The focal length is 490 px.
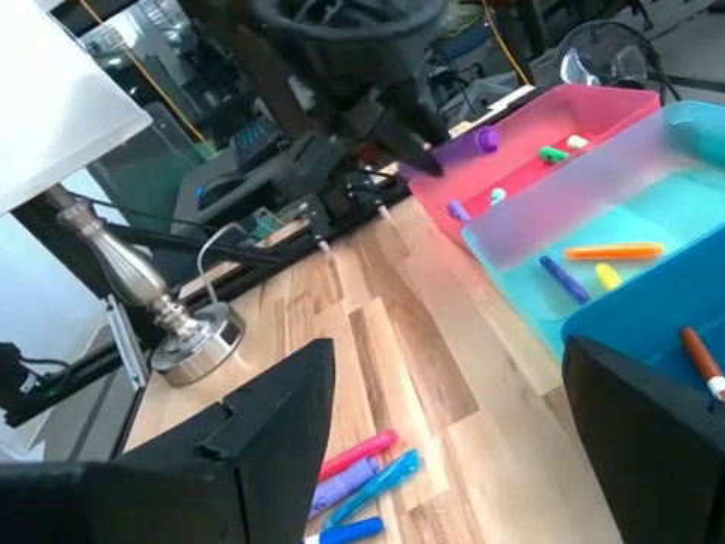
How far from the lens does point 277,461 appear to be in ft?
0.24

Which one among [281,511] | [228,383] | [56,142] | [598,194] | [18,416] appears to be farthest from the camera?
[18,416]

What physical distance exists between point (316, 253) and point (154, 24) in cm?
330.0

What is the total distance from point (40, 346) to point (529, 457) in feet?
10.99

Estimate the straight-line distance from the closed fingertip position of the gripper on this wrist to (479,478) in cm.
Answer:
26.1

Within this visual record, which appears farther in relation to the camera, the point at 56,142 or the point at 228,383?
the point at 228,383

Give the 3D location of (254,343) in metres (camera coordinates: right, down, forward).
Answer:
(-0.138, 0.093, 0.651)

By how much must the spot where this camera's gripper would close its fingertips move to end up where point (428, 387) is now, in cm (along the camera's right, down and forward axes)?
(3.7, 8.2, 31.5)

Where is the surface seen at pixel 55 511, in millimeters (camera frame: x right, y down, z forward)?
(-23, 18, 39)

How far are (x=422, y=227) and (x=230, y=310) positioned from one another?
0.29 m

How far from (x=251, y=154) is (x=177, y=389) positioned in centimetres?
70.1

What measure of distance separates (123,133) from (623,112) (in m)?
0.55

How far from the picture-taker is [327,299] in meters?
0.64

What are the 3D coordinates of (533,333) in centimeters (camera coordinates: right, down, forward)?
(14.7, 5.2, 40.6)

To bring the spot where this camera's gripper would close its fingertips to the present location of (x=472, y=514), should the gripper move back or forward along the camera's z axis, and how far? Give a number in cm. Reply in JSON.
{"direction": "forward", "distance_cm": 20.5}

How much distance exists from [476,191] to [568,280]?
0.26 metres

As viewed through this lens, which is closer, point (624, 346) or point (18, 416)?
point (624, 346)

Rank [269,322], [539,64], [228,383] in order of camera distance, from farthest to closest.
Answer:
1. [539,64]
2. [269,322]
3. [228,383]

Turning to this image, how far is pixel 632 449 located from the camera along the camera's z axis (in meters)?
0.07

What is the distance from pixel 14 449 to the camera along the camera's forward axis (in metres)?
2.73

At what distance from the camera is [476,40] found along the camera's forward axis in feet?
11.93

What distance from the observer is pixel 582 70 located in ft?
6.42

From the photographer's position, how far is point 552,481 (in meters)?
0.30

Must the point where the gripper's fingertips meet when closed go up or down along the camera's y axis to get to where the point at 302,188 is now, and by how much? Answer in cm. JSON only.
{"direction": "up", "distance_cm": 7.2}

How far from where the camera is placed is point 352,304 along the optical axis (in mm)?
599

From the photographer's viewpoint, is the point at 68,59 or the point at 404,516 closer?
the point at 404,516

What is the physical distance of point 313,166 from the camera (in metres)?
0.32
